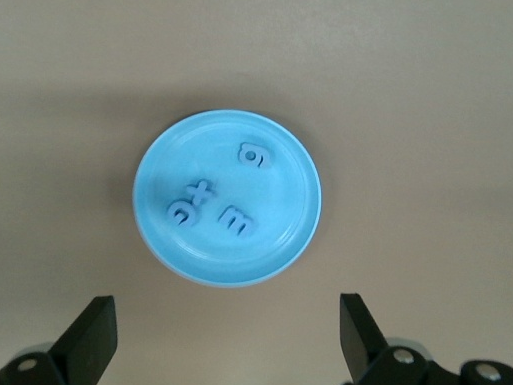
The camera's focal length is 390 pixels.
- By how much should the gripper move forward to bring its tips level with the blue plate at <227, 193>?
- About 0.263 meters.
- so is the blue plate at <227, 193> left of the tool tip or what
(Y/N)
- Y.
